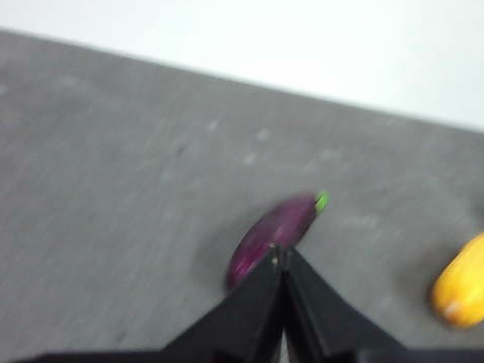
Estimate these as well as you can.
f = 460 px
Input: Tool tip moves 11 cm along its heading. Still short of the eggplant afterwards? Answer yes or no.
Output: yes
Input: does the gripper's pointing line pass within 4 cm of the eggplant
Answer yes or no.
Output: no
